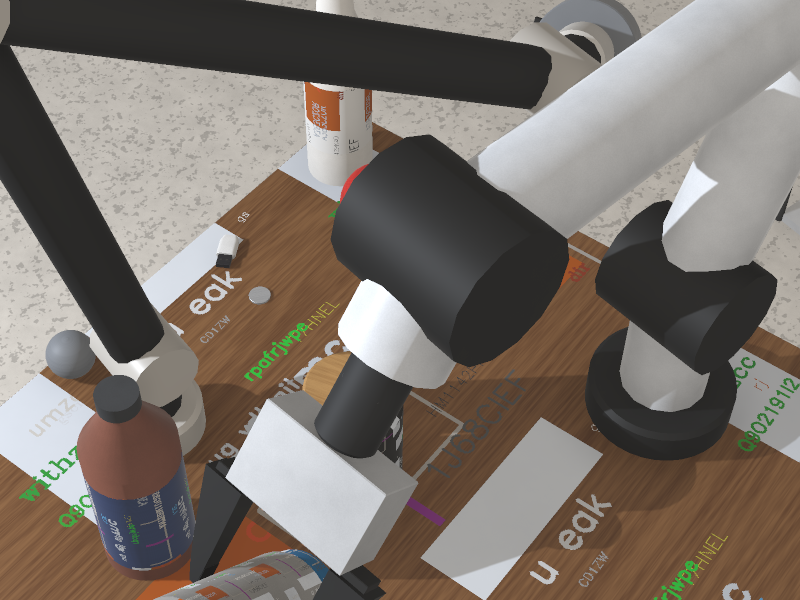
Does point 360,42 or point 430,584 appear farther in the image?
point 430,584

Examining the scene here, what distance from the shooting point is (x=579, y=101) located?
2.641 ft

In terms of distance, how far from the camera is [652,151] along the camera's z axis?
0.812 metres

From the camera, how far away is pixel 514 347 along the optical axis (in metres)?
1.199

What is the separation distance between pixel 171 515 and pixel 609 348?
0.377 m

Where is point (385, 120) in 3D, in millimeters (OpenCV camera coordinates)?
(-24, -296, 2374)

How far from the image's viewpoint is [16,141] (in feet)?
2.738

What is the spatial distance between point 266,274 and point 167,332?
0.679 ft

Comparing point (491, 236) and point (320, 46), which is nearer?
point (491, 236)

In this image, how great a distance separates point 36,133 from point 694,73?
383 millimetres

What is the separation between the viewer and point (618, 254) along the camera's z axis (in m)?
1.037

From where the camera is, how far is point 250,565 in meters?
0.890

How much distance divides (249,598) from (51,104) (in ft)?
5.563

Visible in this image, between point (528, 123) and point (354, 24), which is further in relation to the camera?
point (354, 24)

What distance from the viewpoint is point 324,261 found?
1.260 meters

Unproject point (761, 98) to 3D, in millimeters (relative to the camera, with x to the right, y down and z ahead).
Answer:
(237, -132, 941)

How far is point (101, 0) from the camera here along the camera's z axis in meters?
0.792
